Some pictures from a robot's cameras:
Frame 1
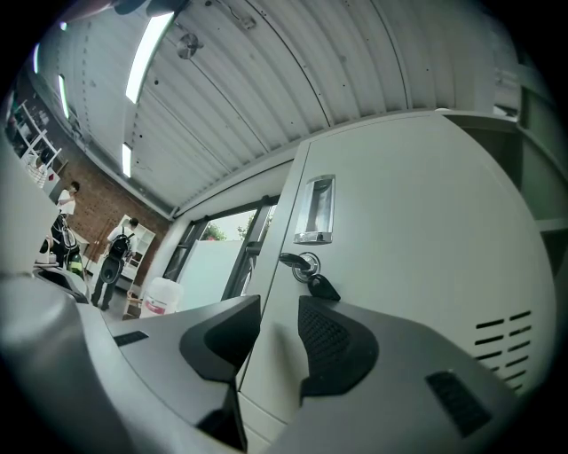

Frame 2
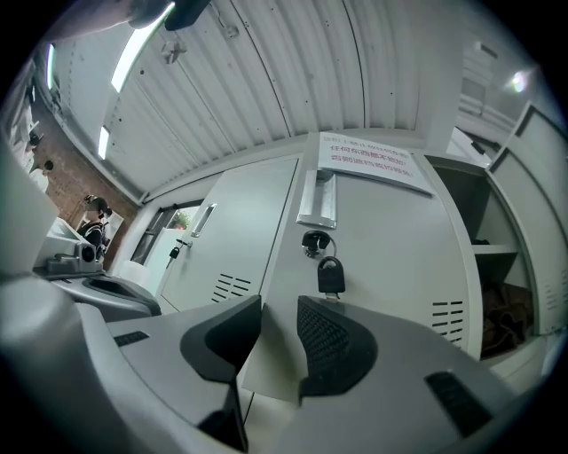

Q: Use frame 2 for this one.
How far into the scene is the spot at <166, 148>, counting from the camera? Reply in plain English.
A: Depth: 1.50 m.
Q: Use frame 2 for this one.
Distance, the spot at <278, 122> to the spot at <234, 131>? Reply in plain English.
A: Just about 0.50 m.
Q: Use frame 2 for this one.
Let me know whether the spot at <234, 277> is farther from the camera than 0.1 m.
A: yes
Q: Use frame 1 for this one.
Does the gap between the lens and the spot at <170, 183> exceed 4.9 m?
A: no
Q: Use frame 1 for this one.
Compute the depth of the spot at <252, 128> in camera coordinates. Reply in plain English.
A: Looks like 1.16 m.
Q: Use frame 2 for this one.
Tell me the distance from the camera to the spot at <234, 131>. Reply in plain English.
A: 1.23 m from the camera.
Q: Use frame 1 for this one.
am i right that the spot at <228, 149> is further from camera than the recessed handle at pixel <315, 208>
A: yes
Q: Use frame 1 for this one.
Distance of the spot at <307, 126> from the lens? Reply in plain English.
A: About 1.04 m.
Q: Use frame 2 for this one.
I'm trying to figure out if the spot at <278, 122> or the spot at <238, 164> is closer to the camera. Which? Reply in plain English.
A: The spot at <278, 122>, by the look of it.
